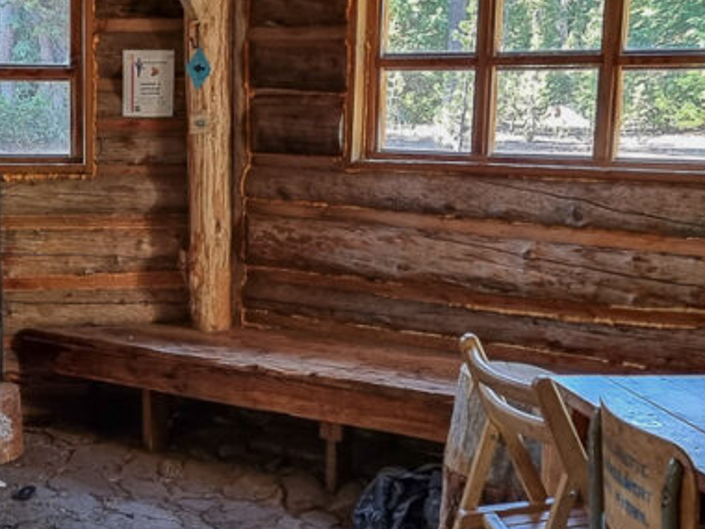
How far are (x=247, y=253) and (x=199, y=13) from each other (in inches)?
55.7

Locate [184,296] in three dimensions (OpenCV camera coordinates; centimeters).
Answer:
(-102, 19, 657)

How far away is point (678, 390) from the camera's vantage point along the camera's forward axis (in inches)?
126

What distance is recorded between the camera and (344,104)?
603 centimetres

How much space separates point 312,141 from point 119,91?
46.0 inches

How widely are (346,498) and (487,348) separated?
1081mm

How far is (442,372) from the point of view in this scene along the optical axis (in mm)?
5657

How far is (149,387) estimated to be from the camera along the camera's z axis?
6.01 m

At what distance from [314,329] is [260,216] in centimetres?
72

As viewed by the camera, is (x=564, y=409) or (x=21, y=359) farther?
(x=21, y=359)

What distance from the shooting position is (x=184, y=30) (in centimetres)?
617

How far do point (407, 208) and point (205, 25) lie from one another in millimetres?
1496

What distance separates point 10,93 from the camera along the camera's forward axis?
612 cm

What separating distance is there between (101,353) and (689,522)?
14.4ft

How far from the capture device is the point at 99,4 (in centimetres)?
614

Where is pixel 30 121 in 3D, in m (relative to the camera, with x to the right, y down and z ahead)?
(-1.88, -0.84, 6.19)

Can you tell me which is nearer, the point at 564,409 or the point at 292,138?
the point at 564,409

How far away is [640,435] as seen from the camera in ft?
7.37

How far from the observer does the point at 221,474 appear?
6.13 m

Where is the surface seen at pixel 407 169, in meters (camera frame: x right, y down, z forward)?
(0.27, -0.50, 5.97)
